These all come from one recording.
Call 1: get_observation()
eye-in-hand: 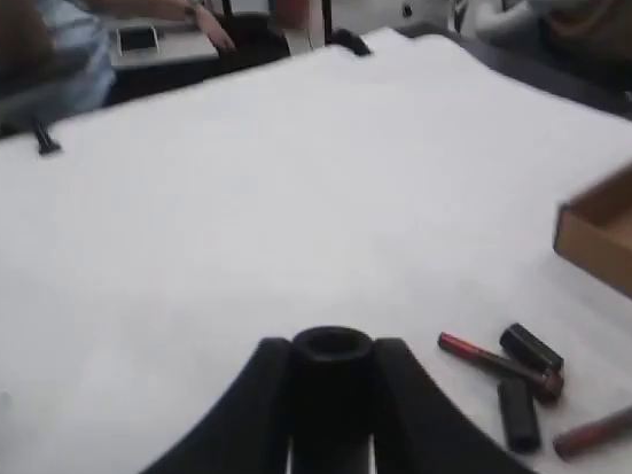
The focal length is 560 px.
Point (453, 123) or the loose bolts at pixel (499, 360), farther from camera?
point (453, 123)
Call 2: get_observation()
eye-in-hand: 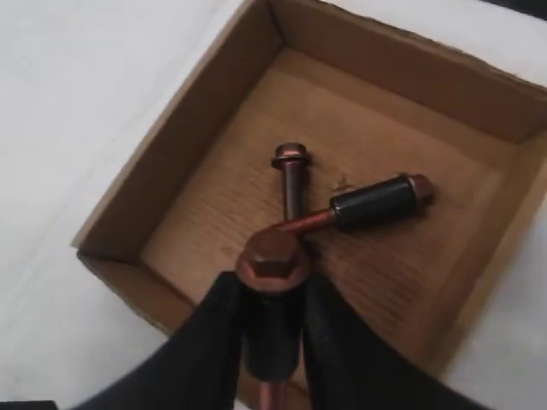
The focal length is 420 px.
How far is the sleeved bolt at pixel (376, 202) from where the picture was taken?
191 millimeters
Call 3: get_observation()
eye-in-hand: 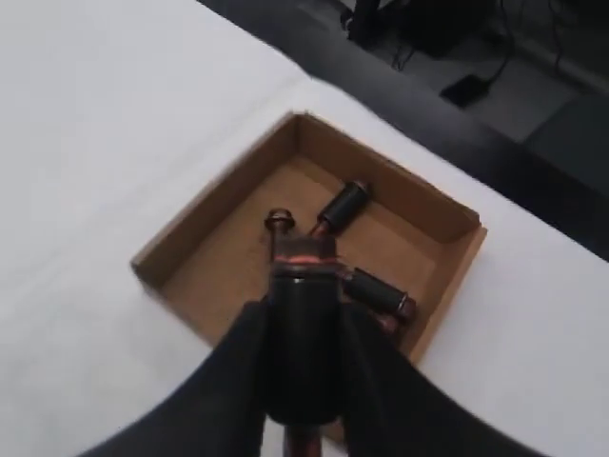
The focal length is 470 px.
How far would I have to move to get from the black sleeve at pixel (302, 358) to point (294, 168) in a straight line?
255 millimeters
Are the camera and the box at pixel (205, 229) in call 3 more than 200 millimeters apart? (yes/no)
yes
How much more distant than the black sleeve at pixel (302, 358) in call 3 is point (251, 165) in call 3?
210 millimeters
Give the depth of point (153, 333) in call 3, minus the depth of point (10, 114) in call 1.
-809 millimeters
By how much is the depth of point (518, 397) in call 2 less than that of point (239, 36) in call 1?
1223 millimeters
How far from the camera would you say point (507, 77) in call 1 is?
671 millimeters
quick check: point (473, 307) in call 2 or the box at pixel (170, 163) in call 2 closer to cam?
point (473, 307) in call 2
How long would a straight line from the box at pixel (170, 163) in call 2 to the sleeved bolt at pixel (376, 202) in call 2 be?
104 millimeters
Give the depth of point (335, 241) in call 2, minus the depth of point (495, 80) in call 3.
-1307 millimeters
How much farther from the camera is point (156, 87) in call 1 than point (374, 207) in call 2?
964 millimeters
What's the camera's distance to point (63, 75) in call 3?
378 millimeters
